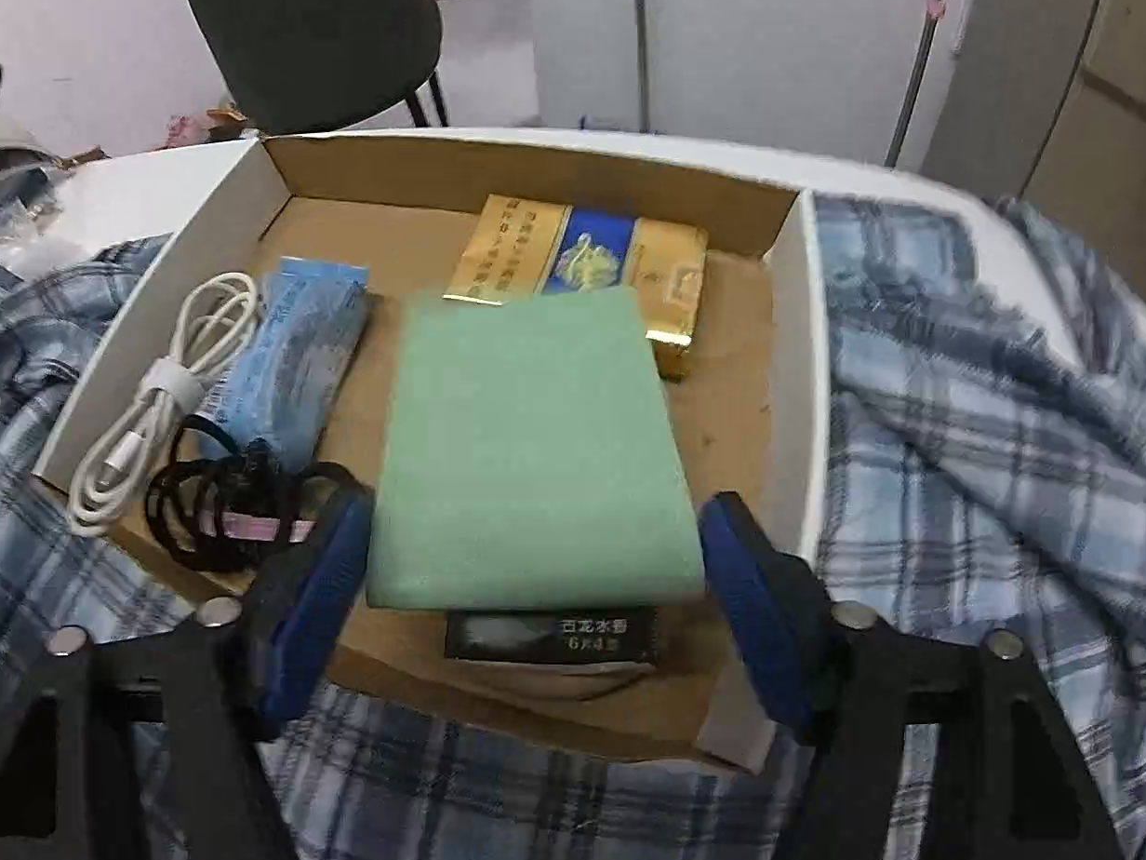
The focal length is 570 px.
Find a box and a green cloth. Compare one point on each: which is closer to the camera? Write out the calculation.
Box: at (525, 246), depth ~ 20.4 cm
Green cloth: at (530, 485), depth ~ 11.8 cm
Comparison: 11.8 < 20.4
Closer: green cloth
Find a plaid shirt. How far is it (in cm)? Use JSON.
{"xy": [995, 485], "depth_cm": 14.2}
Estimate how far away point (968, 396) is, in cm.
15.6
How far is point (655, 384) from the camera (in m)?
0.132
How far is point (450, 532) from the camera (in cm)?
11.2
